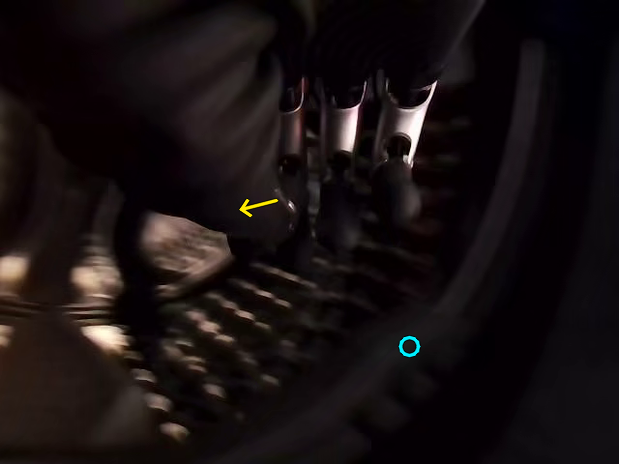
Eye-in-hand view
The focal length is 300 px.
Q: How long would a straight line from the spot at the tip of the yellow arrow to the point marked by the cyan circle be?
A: 2.6 inches.
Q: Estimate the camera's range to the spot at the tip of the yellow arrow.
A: 3.3 inches.
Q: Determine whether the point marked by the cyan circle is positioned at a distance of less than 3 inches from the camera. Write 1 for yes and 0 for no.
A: 0
